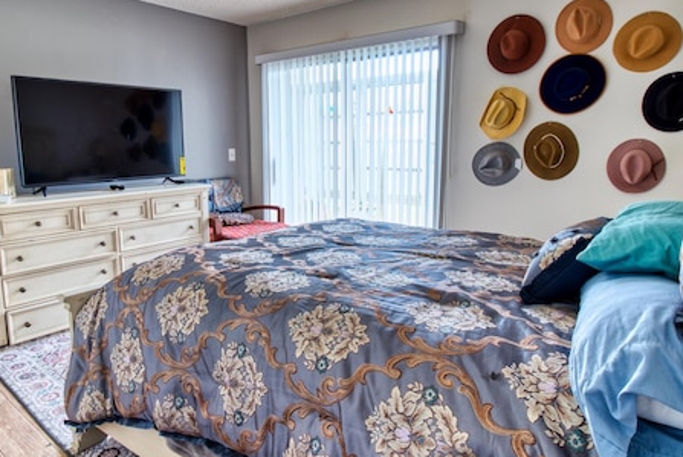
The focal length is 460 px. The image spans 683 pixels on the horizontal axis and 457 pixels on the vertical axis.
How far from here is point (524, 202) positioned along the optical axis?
335 centimetres

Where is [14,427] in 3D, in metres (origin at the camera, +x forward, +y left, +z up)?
(2.01, 1.48, -0.90)

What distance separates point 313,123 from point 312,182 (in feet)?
1.85

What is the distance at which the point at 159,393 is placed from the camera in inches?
58.3

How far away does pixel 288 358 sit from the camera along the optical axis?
124cm

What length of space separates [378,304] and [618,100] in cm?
252

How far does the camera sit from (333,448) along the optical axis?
115 centimetres

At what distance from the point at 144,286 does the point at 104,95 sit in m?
2.26

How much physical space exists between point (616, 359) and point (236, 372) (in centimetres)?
94

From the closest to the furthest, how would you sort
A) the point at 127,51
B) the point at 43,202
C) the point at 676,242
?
the point at 676,242 → the point at 43,202 → the point at 127,51

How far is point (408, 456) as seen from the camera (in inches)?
41.0

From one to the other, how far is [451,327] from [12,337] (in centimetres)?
287

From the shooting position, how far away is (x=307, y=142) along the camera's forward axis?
169 inches

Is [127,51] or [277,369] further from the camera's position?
[127,51]

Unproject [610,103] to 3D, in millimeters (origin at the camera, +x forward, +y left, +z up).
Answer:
(2967, -1701, 801)

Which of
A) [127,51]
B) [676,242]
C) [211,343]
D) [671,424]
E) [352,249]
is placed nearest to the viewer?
[671,424]

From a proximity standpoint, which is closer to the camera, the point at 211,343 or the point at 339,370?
the point at 339,370

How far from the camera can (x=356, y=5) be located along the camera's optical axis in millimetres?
3850

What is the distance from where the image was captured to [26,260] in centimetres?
279

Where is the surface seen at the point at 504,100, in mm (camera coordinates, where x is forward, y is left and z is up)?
(3291, -1160, 921)

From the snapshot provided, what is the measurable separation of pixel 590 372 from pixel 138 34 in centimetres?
406

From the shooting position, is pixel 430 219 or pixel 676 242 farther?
pixel 430 219

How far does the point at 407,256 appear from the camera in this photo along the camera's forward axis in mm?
1957
